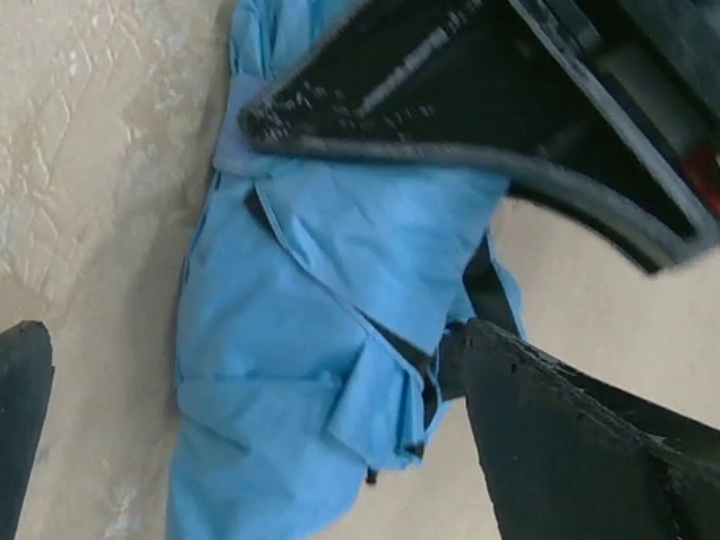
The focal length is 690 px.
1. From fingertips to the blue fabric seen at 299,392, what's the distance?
1.8 in
